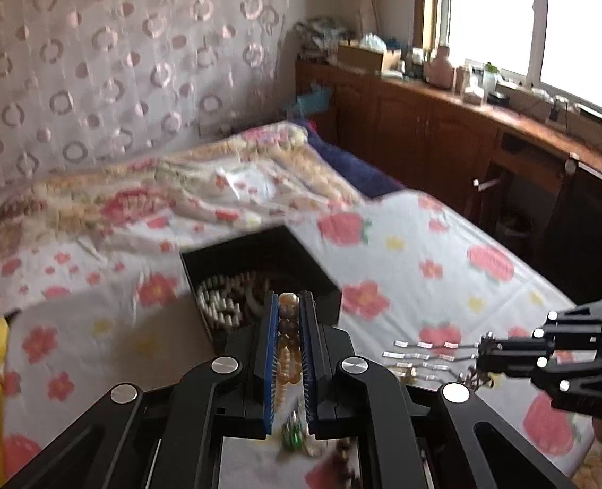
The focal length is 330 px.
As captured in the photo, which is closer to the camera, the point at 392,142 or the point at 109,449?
the point at 109,449

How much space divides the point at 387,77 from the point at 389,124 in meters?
0.266

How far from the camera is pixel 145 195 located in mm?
1048

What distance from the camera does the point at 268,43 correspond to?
1863 mm

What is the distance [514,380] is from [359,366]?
30.2 centimetres

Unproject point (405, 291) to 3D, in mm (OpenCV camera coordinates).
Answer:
(125, 58, 375)

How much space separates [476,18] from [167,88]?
1.941 meters

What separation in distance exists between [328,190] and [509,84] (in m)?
1.223

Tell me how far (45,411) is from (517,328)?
0.526m

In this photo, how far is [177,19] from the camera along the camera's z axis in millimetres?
1482

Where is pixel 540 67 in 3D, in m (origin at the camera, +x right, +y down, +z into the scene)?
(1.269, -0.888, 1.172)

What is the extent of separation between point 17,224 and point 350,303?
3.707 ft

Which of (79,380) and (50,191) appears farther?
(50,191)

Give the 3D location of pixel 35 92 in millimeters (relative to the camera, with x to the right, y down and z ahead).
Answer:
(-1494, -823, 1226)

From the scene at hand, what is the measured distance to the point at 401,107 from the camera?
151.9 cm

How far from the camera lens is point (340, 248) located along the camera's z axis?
43.6cm

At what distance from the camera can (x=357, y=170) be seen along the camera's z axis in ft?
3.940

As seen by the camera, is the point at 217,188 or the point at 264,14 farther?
the point at 264,14

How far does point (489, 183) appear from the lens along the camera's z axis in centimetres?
102.7

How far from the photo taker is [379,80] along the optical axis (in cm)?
156.4

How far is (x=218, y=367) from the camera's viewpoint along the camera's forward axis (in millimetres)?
80

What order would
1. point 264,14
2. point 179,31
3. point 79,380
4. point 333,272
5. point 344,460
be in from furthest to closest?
point 264,14
point 179,31
point 333,272
point 79,380
point 344,460

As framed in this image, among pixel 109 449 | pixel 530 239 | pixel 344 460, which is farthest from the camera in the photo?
pixel 530 239
